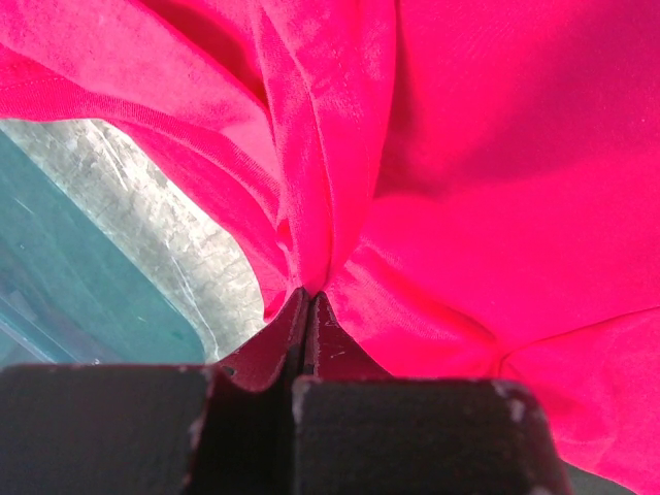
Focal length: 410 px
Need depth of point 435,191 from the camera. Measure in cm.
roughly 16.5 centimeters
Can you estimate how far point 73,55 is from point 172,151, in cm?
roughly 4.9 centimeters
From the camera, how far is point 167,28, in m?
roughly 0.135 meters
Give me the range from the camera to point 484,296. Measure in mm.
roughly 188 millimeters
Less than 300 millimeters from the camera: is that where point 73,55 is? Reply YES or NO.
YES
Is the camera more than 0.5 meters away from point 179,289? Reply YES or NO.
NO
